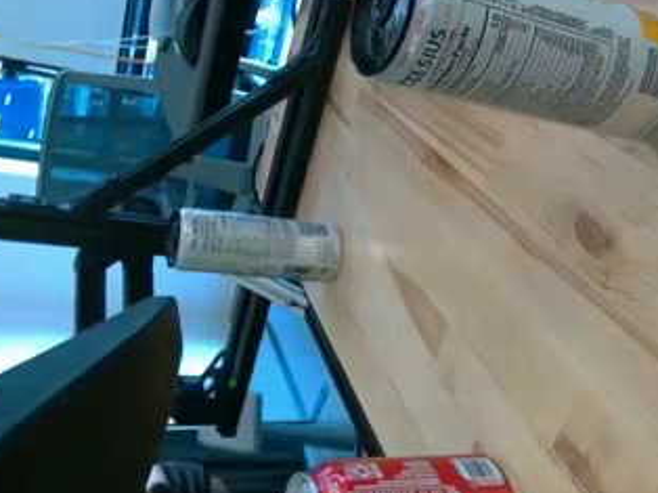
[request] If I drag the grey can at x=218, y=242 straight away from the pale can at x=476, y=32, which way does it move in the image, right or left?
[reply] Left.
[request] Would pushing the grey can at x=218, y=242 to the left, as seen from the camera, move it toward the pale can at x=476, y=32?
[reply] No.
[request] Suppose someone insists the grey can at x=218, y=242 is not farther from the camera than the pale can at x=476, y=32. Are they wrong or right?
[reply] Wrong.
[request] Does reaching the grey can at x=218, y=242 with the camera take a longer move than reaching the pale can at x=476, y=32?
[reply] Yes.
